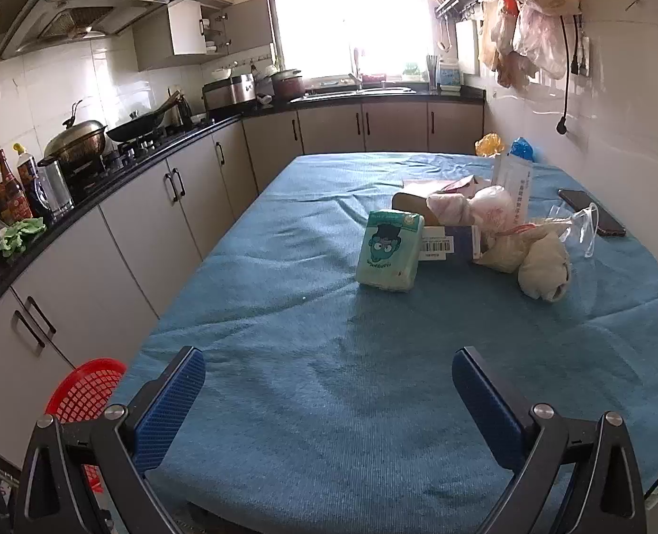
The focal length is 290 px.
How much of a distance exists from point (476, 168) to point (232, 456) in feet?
2.12

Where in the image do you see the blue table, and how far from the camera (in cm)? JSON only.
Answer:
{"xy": [332, 376], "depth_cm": 21.5}

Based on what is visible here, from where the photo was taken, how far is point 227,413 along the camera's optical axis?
19.4cm

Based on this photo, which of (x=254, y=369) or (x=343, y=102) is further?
(x=343, y=102)

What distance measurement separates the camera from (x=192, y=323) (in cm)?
27.1

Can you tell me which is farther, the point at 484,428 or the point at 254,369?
the point at 254,369

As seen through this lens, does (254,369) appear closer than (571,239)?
Yes

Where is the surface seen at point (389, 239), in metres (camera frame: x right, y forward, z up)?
(0.057, 0.272, 0.026)

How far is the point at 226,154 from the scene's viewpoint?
1431 millimetres

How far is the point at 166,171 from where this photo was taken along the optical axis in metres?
1.00

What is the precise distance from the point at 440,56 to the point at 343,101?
826 mm

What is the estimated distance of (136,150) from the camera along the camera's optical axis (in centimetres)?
94.8

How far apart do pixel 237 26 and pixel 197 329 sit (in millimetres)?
2357

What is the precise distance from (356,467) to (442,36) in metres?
2.18

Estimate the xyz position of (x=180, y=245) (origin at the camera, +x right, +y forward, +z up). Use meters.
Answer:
(-0.626, 1.113, 0.090)

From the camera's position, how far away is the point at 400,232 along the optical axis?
26.9 centimetres

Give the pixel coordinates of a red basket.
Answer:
[84,388]

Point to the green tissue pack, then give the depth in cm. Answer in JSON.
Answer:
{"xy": [388, 251], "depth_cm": 27.1}

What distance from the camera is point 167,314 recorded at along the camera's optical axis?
28.6 cm

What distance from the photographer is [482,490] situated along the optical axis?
0.400 ft
